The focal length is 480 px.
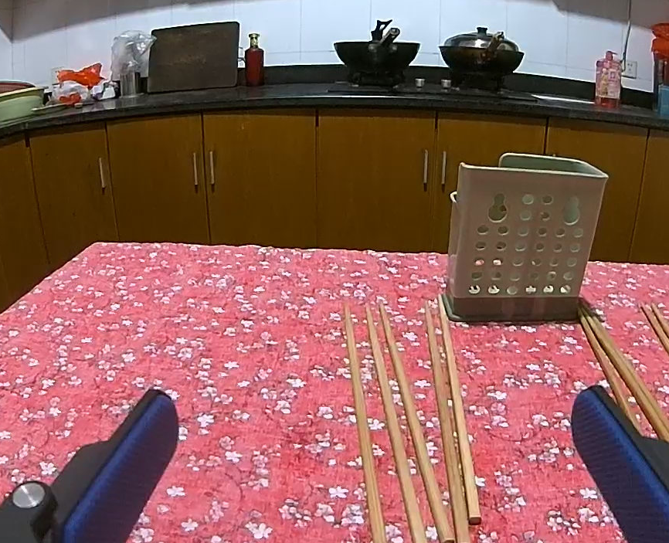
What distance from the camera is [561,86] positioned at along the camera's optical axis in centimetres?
181.9

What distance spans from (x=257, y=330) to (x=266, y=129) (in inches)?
45.95

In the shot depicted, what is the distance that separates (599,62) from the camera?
1.689m

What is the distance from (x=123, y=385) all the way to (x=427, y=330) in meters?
0.253

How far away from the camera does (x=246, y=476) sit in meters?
0.254

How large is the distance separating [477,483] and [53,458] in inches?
10.36

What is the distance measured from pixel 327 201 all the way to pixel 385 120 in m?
0.322

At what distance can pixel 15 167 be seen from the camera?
143.5cm

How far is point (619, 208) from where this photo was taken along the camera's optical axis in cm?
147.8

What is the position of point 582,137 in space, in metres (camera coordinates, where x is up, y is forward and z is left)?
(0.450, 1.392, -0.823)

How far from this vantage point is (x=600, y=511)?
0.210m

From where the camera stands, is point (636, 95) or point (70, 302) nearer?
point (70, 302)

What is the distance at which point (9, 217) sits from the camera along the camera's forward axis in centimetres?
142.4

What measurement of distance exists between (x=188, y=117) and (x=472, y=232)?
4.281 ft

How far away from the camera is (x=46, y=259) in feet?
5.485

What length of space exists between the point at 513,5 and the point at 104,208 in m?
1.845

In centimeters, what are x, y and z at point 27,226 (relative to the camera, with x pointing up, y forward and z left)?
(16.2, 153.5, 117.9)

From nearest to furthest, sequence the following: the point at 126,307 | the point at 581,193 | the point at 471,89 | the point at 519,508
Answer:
the point at 519,508, the point at 581,193, the point at 126,307, the point at 471,89

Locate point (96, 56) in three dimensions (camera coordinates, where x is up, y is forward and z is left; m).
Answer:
(1.000, 1.886, 1.154)

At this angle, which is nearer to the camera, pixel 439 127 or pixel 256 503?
pixel 256 503

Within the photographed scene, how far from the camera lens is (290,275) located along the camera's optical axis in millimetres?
504

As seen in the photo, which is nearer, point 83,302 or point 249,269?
point 83,302

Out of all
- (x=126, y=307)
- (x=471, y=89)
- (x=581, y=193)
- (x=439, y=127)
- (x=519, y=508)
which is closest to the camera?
(x=519, y=508)
